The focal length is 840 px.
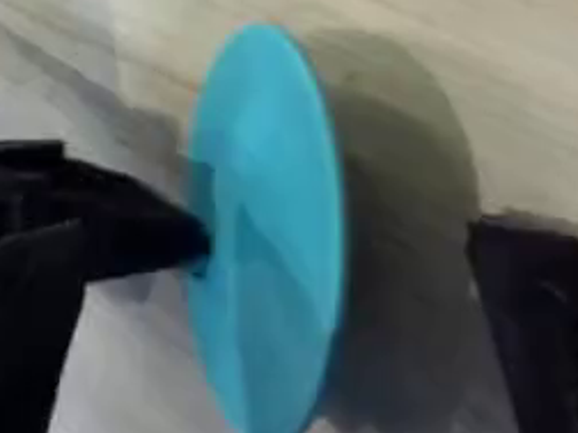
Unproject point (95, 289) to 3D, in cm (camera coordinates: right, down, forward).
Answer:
(-7.4, 2.8, 31.9)

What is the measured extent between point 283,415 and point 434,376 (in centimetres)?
4.4

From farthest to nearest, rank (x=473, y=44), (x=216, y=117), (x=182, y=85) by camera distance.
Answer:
(x=182, y=85) > (x=216, y=117) > (x=473, y=44)

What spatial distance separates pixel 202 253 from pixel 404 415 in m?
0.079

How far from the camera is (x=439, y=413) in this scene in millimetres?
228

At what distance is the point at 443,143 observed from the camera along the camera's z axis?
227 millimetres

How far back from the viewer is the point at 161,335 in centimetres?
29.6

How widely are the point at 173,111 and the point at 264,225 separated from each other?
8.3 cm

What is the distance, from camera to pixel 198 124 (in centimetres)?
27.3

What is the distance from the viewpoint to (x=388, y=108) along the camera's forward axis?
23.8 cm

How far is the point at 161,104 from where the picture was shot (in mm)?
297

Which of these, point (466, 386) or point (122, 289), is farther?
point (122, 289)

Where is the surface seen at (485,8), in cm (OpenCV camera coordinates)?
(5.1, -5.5, 21.9)

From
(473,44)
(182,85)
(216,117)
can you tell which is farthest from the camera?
(182,85)

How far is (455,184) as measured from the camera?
0.737 ft

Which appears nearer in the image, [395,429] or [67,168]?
[395,429]

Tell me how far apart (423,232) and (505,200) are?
0.025 m

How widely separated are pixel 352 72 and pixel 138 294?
117mm

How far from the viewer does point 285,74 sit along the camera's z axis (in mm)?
211

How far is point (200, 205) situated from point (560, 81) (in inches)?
4.69

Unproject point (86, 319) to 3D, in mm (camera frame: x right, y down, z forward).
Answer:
(-78, 39, 322)

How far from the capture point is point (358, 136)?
244mm
